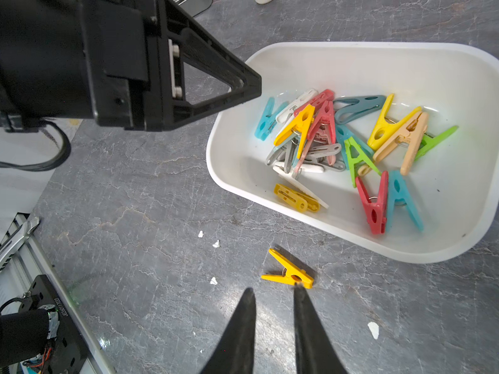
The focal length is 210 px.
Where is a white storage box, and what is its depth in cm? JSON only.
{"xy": [449, 78], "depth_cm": 17.9}
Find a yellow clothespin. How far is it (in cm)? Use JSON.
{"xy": [293, 275], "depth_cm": 22.2}
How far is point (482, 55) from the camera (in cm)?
15.7
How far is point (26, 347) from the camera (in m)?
0.303
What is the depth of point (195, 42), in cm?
12.1
